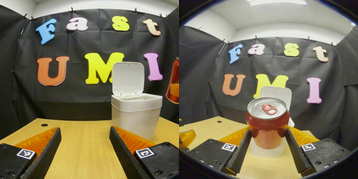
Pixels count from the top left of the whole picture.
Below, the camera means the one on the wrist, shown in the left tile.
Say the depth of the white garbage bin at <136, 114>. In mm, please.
310 millimeters.
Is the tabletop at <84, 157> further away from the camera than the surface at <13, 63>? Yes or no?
No.
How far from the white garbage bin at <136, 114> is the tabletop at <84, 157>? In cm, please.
27.9 centimeters.
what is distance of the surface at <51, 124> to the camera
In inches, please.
25.8 inches.
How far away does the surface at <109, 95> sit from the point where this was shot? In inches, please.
30.8 inches.
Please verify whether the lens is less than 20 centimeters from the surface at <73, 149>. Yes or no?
No.
